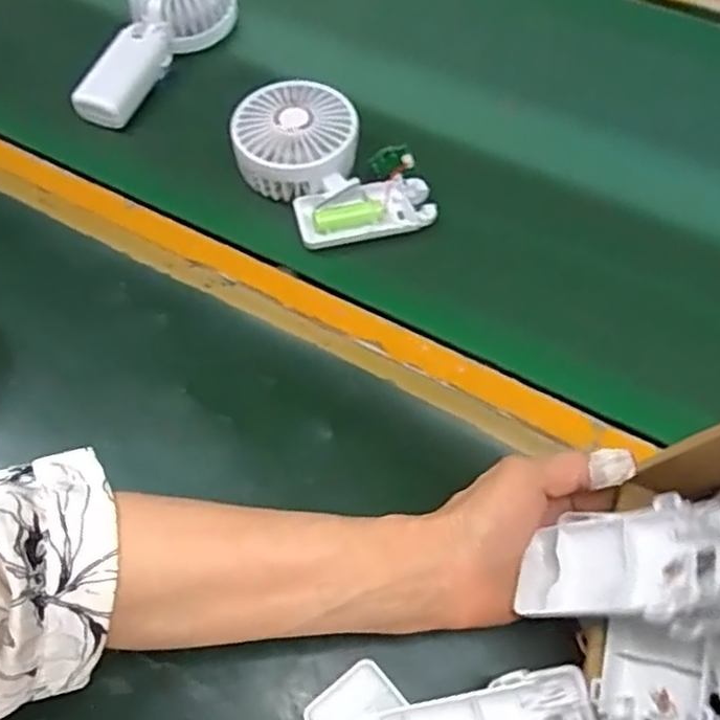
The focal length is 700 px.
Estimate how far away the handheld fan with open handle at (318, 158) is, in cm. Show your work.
Opposite edges: (258, 88), (394, 235)
Physical span ≈ 14.2 cm
Span in the image = √((394 - 258)² + (235 - 88)²) = 200 px
Distance = focal length × physical span / span in the image = 700 × 14.2 / 200 = 49.7 cm
